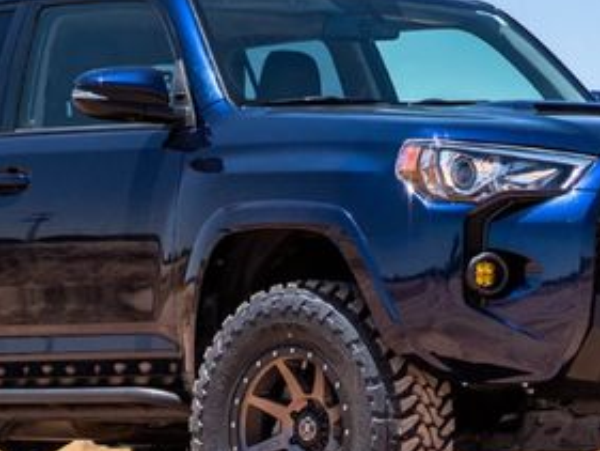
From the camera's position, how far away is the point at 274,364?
914cm

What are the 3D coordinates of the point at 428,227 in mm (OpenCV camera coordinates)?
(431, 7, 8721)

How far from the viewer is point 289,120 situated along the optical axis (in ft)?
30.7

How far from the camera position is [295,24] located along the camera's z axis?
405 inches

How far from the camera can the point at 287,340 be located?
9096 millimetres

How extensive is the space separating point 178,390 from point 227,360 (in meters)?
0.65

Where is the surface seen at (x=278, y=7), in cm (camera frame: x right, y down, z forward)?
(-8, -87, 1033)

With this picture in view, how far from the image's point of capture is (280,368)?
9.12m

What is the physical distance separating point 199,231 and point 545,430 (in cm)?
144

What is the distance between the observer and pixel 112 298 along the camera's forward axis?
9903 millimetres

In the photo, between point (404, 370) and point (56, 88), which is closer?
point (404, 370)

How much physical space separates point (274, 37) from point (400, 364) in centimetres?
189

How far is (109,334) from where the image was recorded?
32.6 feet

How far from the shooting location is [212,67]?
9.86 meters

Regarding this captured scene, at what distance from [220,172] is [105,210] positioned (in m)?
0.65

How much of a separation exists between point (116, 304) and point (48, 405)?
22.8 inches

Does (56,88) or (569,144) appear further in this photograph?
(56,88)

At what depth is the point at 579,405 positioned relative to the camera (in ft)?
30.0

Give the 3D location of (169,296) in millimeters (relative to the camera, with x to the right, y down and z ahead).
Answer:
(-483, 262, 9649)

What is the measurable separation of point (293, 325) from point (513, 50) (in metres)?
2.42
